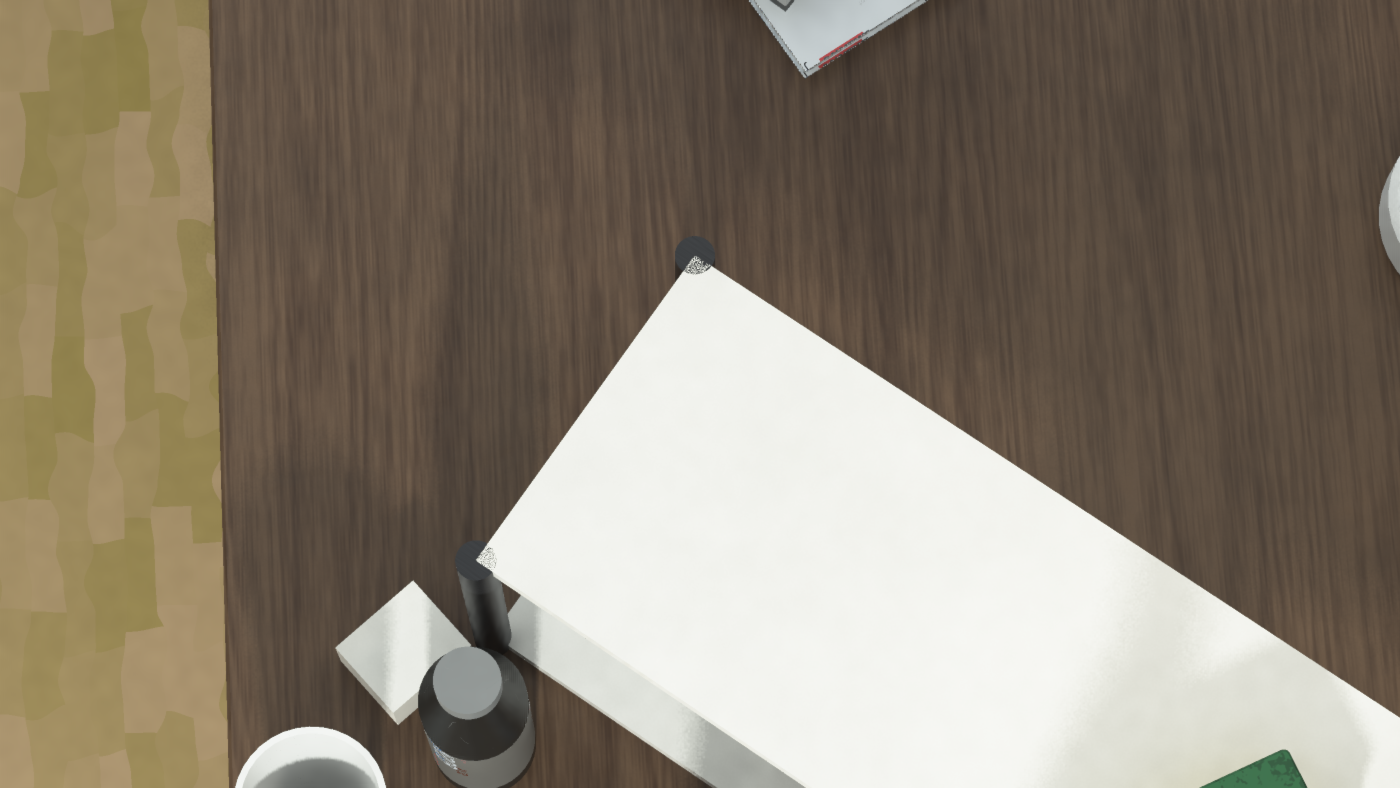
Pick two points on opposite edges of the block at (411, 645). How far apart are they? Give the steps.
Actual span ≈ 5.0 cm
Edges: (365, 687), (444, 617)
Span in pixels = √((444 − 365)² + (687 − 617)²) = 106 px
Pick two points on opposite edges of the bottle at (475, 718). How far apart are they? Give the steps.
Actual span ≈ 4.8 cm
Edges: (424, 729), (530, 708)
Span in pixels = √((530 − 424)² + (729 − 708)²) = 108 px
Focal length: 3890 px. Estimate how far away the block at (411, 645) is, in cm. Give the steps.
Depth = focal length × actual span ÷ span in pixels = 3890 × 5.0 ÷ 106 = 183.5 cm
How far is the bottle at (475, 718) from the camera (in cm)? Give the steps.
Depth = focal length × actual span ÷ span in pixels = 3890 × 4.8 ÷ 108 = 172.9 cm
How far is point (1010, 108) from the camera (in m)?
1.938
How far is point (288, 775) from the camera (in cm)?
180.3
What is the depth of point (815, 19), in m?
1.938
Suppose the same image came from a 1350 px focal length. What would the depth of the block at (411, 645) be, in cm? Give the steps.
Depth = focal length × actual span ÷ span in pixels = 1350 × 5.0 ÷ 106 = 63.7 cm
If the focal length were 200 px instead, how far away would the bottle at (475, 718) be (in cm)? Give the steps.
Depth = focal length × actual span ÷ span in pixels = 200 × 4.8 ÷ 108 = 8.9 cm
